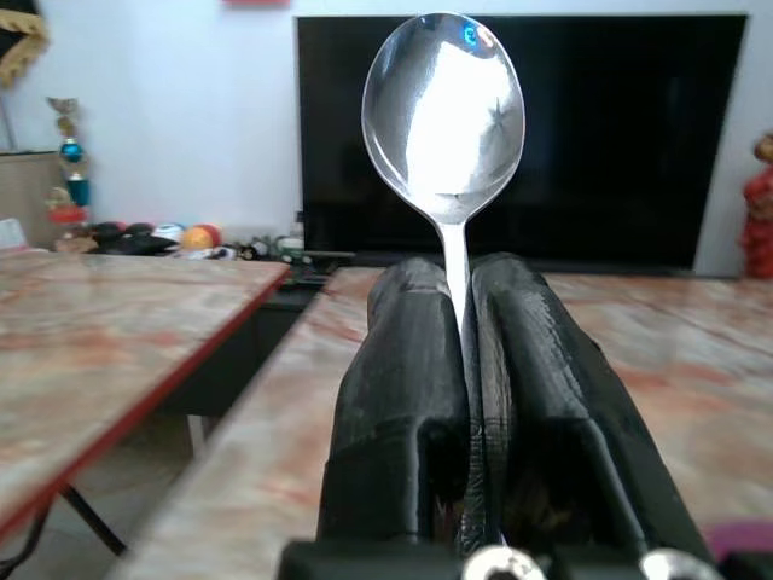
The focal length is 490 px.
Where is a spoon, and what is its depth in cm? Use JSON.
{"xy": [443, 114], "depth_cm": 11.8}
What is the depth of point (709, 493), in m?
0.36
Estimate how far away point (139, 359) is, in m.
0.55
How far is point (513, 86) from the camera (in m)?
0.12
